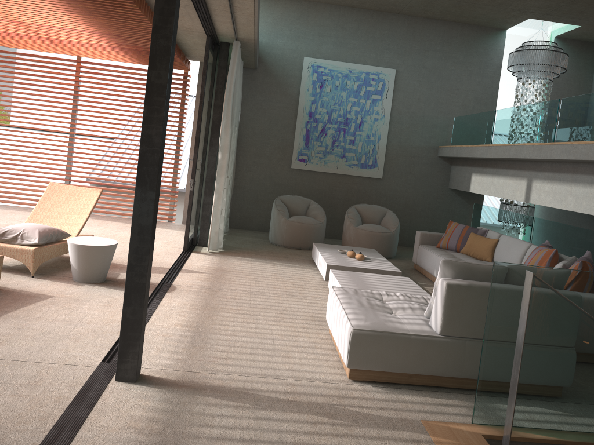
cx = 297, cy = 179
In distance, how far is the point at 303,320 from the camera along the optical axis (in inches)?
181

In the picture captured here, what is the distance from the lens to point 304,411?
2947 mm

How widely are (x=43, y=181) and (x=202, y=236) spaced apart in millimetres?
3750

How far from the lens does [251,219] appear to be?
9473 millimetres

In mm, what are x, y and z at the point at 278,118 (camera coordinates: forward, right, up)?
(9411, -346, 1122)

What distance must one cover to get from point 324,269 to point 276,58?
15.3 feet

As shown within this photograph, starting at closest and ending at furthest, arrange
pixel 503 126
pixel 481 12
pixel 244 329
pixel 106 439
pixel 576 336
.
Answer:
1. pixel 106 439
2. pixel 576 336
3. pixel 244 329
4. pixel 503 126
5. pixel 481 12

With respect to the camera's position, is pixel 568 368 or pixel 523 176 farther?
pixel 523 176

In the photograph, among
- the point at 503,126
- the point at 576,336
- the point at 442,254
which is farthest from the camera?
the point at 503,126

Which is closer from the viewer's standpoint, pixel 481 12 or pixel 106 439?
pixel 106 439

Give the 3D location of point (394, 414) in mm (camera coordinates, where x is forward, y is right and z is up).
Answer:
(3046, 577, -1395)

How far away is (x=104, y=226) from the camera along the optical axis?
817 cm

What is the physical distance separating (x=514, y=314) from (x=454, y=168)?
6.82 meters

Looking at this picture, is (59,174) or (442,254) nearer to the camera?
(442,254)

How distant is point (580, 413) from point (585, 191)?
331cm

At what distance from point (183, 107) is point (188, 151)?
15.7 ft

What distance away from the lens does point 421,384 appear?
3.47 m

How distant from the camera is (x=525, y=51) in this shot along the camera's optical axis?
9044 mm

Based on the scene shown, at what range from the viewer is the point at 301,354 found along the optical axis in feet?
12.4

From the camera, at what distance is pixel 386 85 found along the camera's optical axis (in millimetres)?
9511

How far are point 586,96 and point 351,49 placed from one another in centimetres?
455

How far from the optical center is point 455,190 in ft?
32.0

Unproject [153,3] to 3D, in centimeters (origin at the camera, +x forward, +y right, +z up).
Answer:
(569, -159, 195)
